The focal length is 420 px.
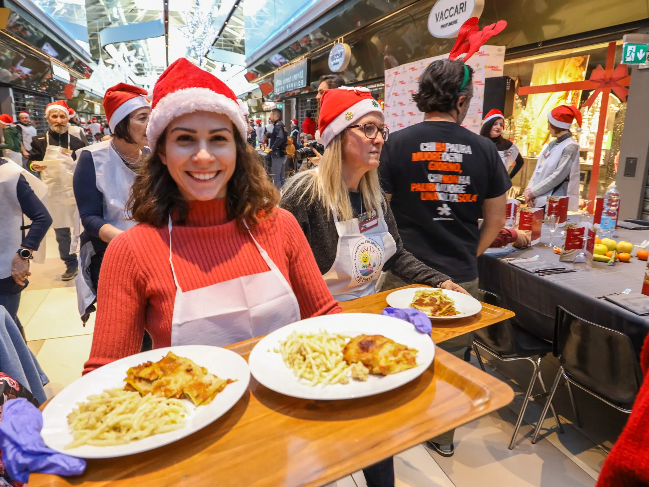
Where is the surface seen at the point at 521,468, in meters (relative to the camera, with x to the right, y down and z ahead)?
(1.14, 1.30, 2.48)

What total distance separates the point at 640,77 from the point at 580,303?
3.95m

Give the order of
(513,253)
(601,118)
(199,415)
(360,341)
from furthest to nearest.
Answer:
(601,118), (513,253), (360,341), (199,415)

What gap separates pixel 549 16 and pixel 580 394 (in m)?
4.53

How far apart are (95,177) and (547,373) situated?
3710 millimetres

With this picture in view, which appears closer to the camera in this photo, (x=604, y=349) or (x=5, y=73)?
(x=604, y=349)

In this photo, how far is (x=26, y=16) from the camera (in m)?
10.8

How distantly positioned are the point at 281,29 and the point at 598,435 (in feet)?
46.7

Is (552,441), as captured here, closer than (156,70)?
Yes

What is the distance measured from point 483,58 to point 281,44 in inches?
468

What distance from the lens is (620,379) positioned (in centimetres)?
213

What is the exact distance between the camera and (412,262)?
7.16 feet

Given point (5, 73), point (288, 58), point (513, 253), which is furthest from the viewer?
point (288, 58)

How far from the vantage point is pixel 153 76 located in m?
38.8

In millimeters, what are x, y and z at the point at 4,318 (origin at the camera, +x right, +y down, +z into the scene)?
(-1458, 340, 1897)

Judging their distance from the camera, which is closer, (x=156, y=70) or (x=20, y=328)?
(x=20, y=328)

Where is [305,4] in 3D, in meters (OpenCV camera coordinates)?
(-0.49, -6.26, 11.04)

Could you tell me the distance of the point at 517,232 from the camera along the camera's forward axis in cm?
336

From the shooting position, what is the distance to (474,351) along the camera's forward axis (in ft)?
11.1

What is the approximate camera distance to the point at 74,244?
12.4 ft

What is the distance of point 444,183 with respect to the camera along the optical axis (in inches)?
99.2

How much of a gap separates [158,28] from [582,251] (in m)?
19.6

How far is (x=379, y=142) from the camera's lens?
7.05ft
